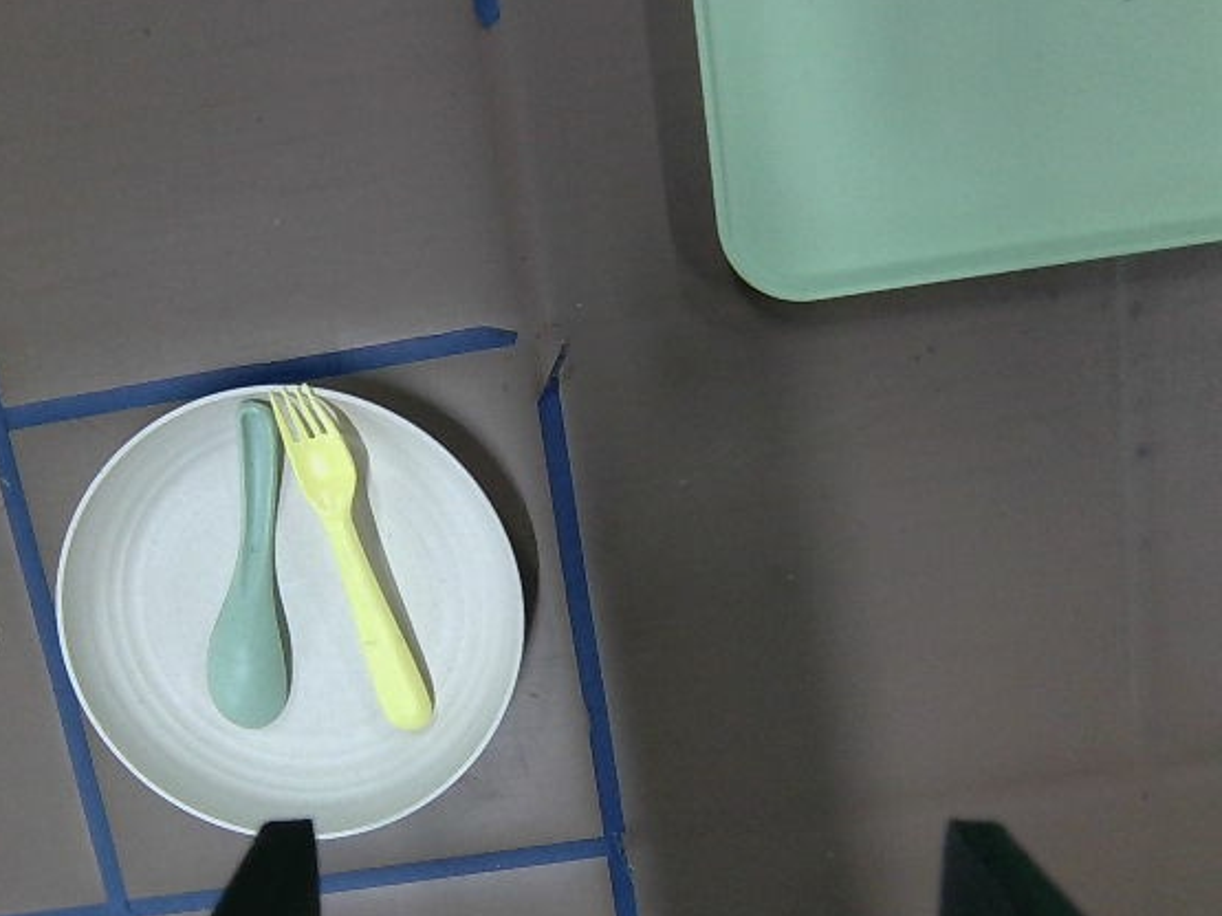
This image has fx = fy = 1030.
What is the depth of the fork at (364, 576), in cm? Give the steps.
Actual size ≈ 15.7 cm
Endpoints: (294, 389), (421, 727)
Size in pixels = √((421 - 294)² + (727 - 389)²) = 361 px
Distance = focal length × actual size / size in pixels = 1030 × 15.7 / 361 = 44.8 cm
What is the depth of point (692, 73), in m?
0.411
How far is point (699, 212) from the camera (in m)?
0.423
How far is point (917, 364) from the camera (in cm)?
43.3
